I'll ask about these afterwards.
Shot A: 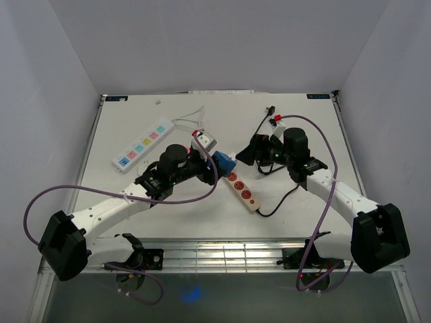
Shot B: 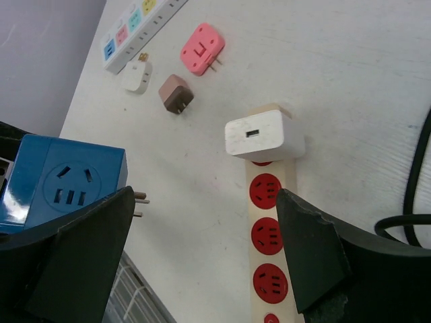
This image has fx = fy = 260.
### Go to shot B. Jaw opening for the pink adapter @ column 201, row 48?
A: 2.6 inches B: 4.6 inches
A: 2.6 inches

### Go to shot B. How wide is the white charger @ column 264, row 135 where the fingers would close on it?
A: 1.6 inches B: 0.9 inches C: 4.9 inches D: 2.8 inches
D: 2.8 inches

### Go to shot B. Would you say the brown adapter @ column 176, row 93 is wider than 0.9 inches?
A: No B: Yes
B: Yes

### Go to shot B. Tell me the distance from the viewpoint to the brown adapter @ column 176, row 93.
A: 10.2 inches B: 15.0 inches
B: 15.0 inches

